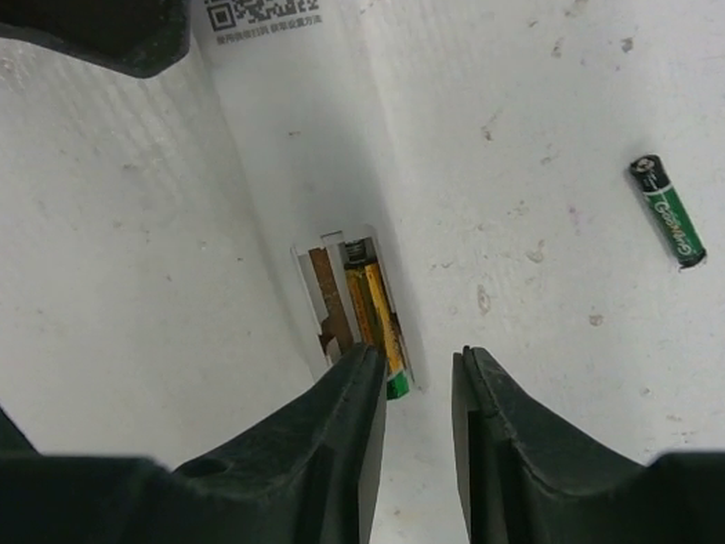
[INFO] range to the dark green battery @ (669, 211) (cm): 19
[INFO] 3D dist the spot at (403, 144) to the dark green battery @ (669, 211) (cm): 9
[INFO] estimated depth of the spot at (403, 144) (cm): 18
[INFO] the spot at (149, 395) to the spot at (191, 240) straight line (cm): 6
[INFO] estimated depth of the spot at (149, 395) (cm): 21
[INFO] the spot at (66, 463) z distance from camera (cm): 4
